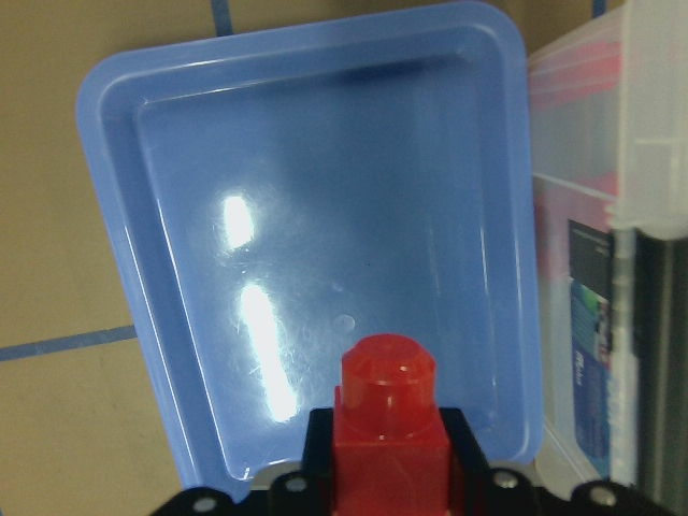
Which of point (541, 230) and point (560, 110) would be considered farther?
point (541, 230)

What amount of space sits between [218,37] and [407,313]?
8.61 inches

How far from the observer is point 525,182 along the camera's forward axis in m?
0.315

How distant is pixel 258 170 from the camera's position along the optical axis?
1.075 ft

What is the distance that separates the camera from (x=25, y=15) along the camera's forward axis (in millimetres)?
292

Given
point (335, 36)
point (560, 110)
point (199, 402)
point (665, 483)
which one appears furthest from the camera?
point (199, 402)

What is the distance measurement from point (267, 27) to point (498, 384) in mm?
300

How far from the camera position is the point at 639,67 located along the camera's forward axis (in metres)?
0.179

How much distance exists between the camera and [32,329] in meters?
0.338

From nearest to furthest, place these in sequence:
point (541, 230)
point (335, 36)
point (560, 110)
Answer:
1. point (560, 110)
2. point (335, 36)
3. point (541, 230)

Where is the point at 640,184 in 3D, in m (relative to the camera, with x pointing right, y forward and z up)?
(0.108, 0.184, 0.028)

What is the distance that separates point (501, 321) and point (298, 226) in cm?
16.1

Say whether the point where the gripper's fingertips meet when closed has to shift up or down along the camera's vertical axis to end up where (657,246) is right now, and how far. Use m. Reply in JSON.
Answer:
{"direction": "up", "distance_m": 0.062}

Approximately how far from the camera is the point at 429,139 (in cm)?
33.3

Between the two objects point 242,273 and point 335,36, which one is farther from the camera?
point 242,273

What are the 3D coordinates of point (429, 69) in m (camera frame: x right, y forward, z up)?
(0.053, 0.321, 0.123)

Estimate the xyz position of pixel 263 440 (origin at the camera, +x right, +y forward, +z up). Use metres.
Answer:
(-0.063, 0.377, -0.136)

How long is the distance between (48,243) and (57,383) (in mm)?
101

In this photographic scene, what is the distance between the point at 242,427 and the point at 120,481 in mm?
101

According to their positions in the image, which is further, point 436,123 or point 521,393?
point 521,393

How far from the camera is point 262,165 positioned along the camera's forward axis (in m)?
0.327

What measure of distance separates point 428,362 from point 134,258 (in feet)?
0.748

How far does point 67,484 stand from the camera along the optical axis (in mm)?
370

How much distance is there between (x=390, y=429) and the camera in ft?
0.441

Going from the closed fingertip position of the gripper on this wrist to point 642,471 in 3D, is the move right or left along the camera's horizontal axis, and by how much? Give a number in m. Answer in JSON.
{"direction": "right", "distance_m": 0.112}

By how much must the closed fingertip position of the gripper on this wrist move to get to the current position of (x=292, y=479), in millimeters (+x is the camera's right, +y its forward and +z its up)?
(-25, -47, 8)

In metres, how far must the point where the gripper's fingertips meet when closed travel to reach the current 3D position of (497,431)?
0.263
